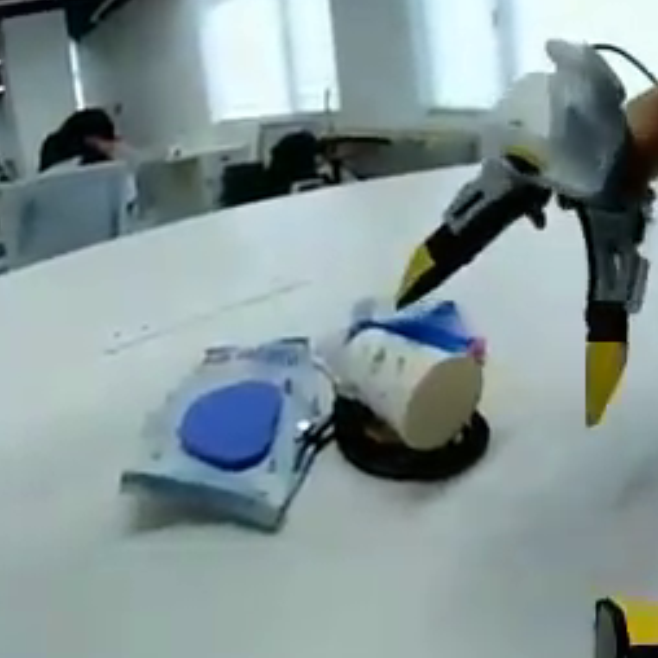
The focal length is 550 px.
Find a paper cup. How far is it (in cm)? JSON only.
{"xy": [423, 389], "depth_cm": 32.5}
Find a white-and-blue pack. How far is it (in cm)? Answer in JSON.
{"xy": [231, 441], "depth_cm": 39.4}
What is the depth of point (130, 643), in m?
0.26
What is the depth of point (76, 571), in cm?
30.7
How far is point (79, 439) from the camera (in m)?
0.44
